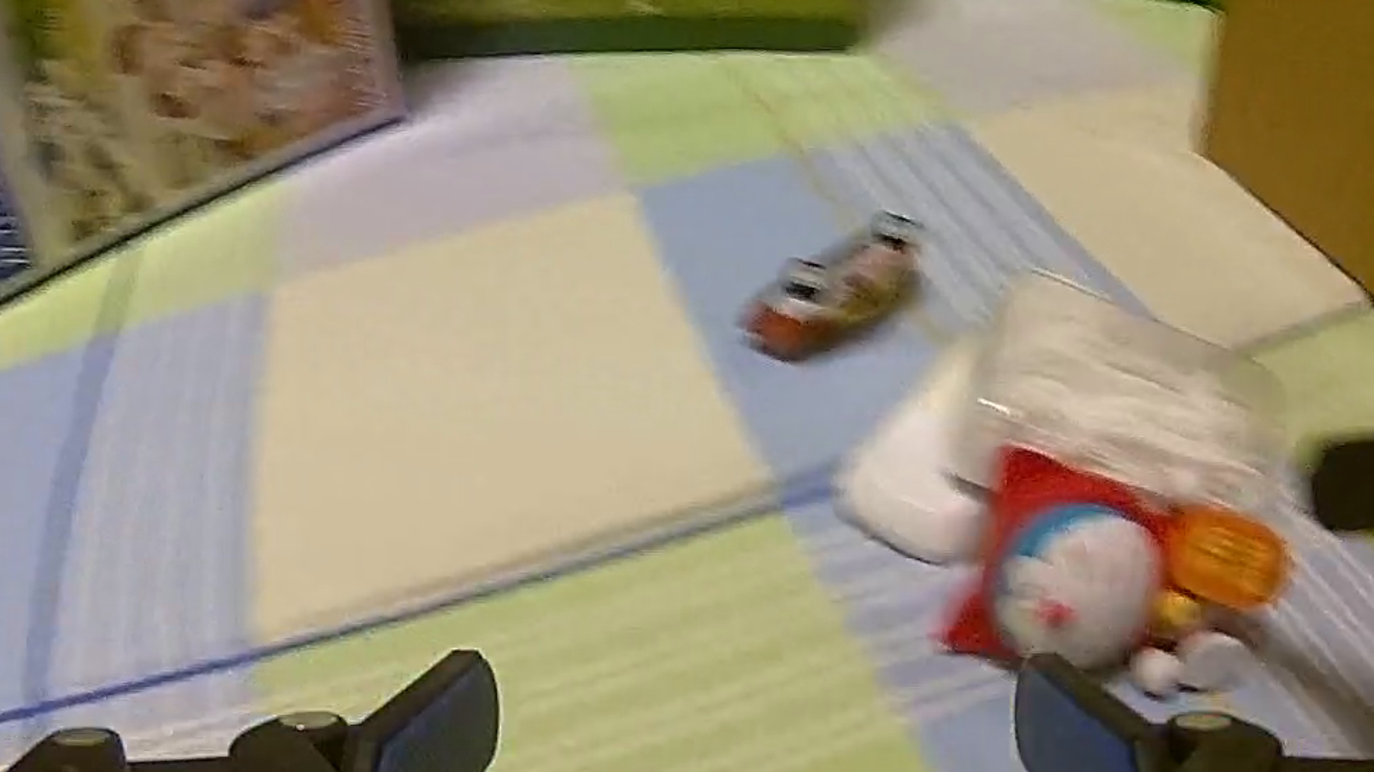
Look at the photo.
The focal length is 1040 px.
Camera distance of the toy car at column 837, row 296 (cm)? Roughly 30.7cm from the viewpoint.
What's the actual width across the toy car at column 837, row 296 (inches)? The toy car at column 837, row 296: about 1.0in.
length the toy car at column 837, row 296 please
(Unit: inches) Around 2.4in, longest side.
